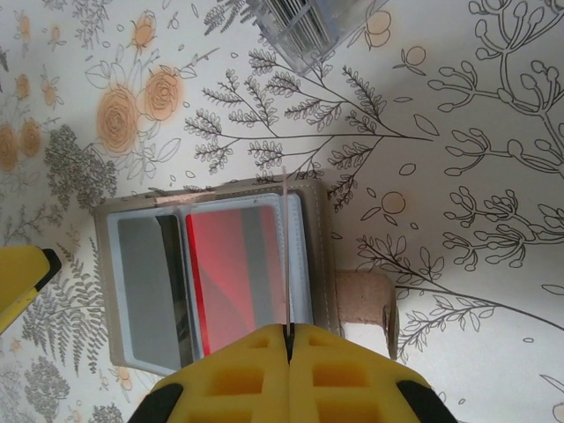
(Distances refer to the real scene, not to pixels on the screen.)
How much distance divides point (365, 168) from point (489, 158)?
1.72 inches

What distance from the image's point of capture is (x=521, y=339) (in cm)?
11.7

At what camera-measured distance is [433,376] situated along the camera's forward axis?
5.21 inches

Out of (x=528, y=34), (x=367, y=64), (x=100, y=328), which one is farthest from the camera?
(x=100, y=328)

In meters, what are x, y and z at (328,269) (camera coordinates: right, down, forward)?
(0.019, 0.025, 0.148)

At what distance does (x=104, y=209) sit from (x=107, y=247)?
26 millimetres

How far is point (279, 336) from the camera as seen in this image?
0.271 feet

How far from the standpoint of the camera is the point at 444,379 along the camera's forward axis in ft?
0.428

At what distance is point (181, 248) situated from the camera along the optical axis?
0.586 feet

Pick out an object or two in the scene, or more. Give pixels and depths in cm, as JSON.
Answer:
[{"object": "credit card", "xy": [233, 278], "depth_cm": 16.2}, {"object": "card holder", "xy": [322, 248], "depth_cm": 14.9}]

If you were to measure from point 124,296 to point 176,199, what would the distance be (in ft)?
0.237

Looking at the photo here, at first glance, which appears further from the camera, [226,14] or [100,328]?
[100,328]

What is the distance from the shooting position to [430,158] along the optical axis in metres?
0.126

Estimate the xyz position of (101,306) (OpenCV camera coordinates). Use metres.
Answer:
(-0.126, 0.066, 0.236)

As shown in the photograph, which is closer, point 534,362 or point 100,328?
point 534,362

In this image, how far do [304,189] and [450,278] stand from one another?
0.216 feet

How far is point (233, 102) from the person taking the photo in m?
0.167

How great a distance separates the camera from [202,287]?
0.569ft
